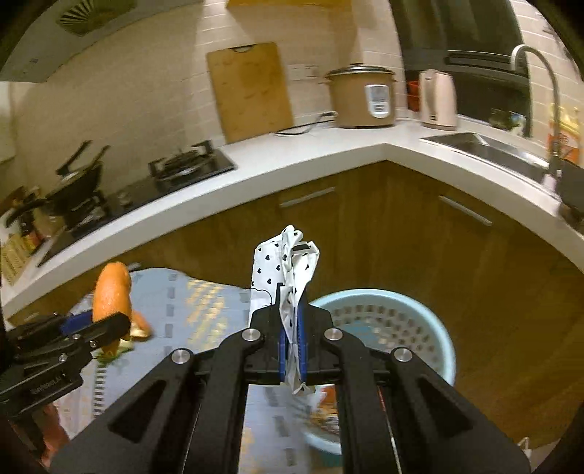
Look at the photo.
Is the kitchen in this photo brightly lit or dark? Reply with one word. Bright
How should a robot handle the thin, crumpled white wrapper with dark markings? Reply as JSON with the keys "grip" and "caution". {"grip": "gentle pinch", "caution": "avoid tearing the thin material"}
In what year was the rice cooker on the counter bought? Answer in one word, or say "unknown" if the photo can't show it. Unknown
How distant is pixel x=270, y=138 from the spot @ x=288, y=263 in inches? 31.0 inches
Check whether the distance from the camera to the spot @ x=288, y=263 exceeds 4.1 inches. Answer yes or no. Yes
